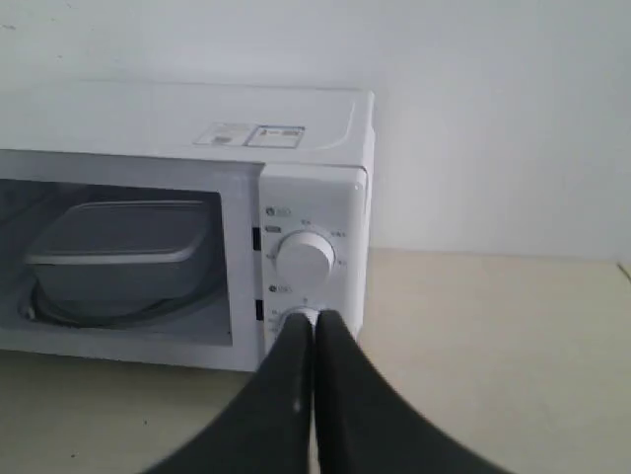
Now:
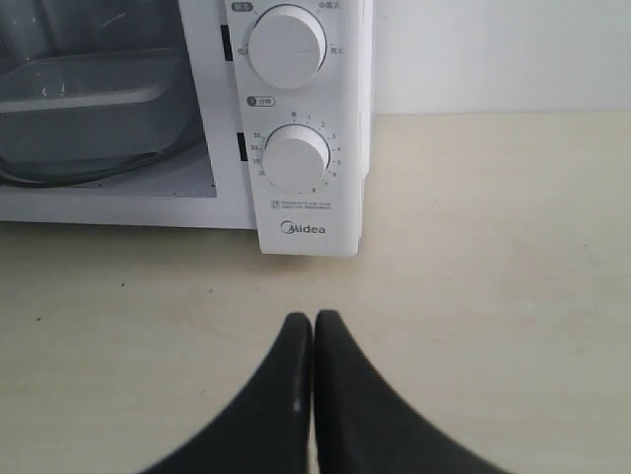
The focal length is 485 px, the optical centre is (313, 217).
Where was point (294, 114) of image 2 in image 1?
[306, 299]
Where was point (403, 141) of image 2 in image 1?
[388, 280]
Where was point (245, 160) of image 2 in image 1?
[260, 320]
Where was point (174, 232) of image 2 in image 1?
[189, 368]
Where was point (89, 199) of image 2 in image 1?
[121, 341]
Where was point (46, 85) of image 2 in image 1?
[92, 237]
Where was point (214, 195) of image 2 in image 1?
[230, 343]
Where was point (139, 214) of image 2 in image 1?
[163, 355]
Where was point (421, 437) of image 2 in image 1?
on the gripper
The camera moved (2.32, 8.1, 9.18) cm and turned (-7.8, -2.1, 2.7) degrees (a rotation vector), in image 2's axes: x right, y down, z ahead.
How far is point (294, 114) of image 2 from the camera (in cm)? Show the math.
Same point in image 1: (306, 299)
Lens distortion: small
With the camera's turn undone = (306, 299) rotated by (7.8, 2.1, -2.7) degrees = (326, 232)
Parallax in y = 232 - 114 = 118 px
Pixels from centre = 232 - 217 = 15 px
Depth = (focal length · move down - pixels from centre · move ahead) / parallax = (485 · 8.1 - 15 · 9.18) / 118 = (3928.5 - 137.7) / 118 = 3790.8 / 118 = 32.1 cm
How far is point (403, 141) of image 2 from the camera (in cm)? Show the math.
Same point in image 1: (388, 280)
Lens distortion: small
With the camera's turn undone = (388, 280) rotated by (7.8, 2.1, -2.7) degrees = (407, 210)
Parallax in y = 210 - 141 = 69 px
Pixels from centre = 210 - 217 = -7 px
Depth = (focal length · move down - pixels from centre · move ahead) / parallax = (485 · 8.1 - (-7) · 9.18) / 69 = (3928.5 - (-64.26)) / 69 = 3992.76 / 69 = 57.9 cm
